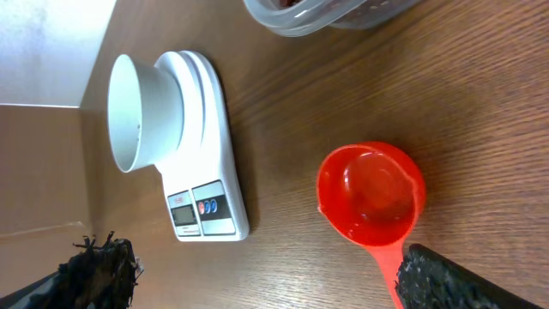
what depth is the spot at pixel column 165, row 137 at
Close to 10.7 in.
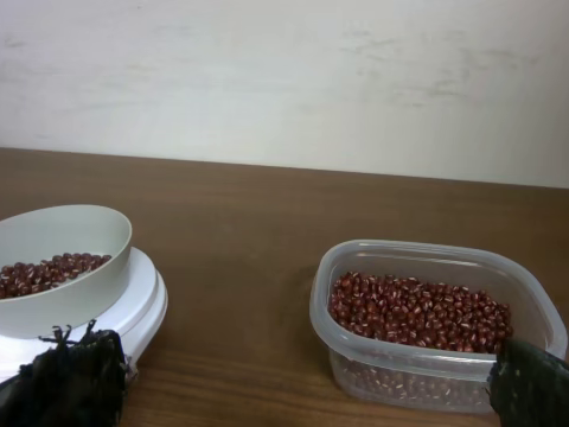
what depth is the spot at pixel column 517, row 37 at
Close to 18.9 in.
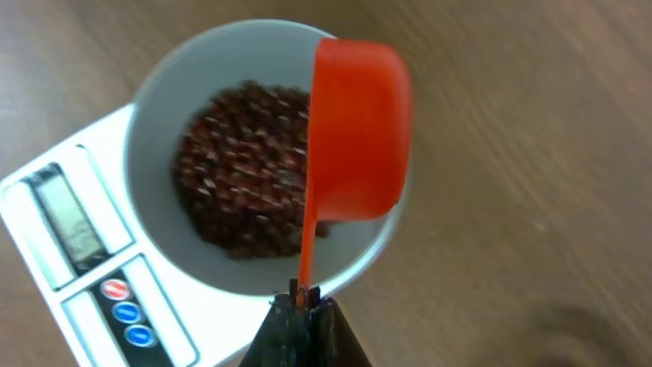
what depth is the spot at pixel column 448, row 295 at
Close to 9.7 in.
